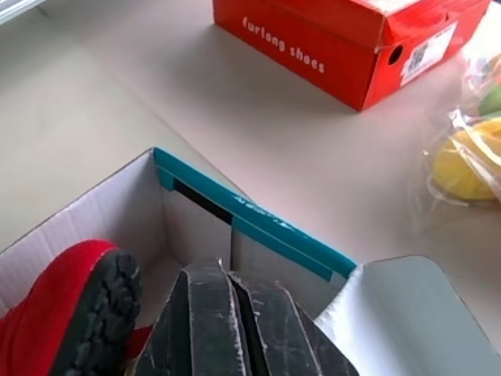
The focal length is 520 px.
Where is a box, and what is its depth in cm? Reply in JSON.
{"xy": [358, 18], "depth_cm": 37.0}
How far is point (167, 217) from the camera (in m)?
0.30
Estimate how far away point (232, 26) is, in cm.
50.1
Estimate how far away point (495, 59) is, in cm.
38.5
